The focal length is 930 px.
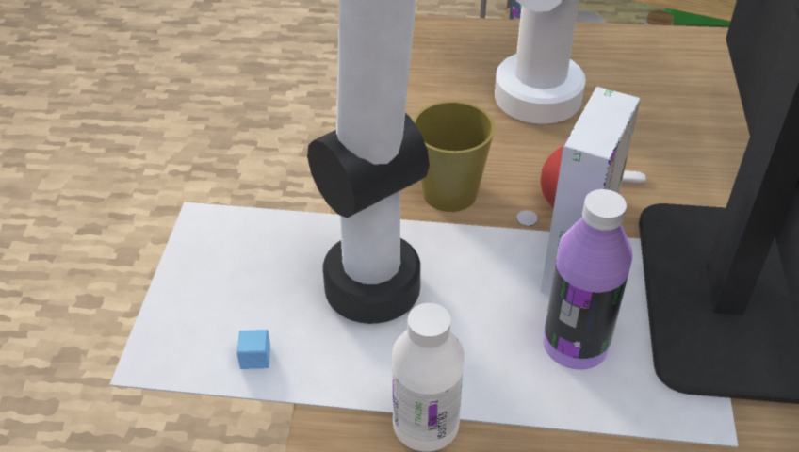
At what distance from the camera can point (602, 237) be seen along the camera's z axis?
2.247 feet

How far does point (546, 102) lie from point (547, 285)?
0.24m

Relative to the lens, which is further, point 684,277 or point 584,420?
point 684,277

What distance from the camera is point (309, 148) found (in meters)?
0.72

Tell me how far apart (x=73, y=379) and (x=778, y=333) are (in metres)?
1.14

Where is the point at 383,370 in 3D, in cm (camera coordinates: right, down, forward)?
(-1.4, 12.1, 77.7)

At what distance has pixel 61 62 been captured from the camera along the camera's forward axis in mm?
2161

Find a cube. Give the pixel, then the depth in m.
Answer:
(253, 348), 0.763 m

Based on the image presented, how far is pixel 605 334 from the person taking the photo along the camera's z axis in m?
0.75

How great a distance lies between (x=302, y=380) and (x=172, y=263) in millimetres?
186

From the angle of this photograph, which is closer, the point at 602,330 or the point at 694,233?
the point at 602,330

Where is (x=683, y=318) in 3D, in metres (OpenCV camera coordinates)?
(0.245, 0.080, 0.802)

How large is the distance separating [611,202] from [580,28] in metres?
0.52

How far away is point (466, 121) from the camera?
0.91m

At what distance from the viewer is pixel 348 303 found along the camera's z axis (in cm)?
79.5

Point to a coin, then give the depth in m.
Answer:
[527,218], 0.904 m

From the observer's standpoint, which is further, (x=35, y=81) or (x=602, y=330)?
(x=35, y=81)

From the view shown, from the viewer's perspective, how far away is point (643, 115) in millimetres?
1021

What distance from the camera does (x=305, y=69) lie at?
214.0 centimetres
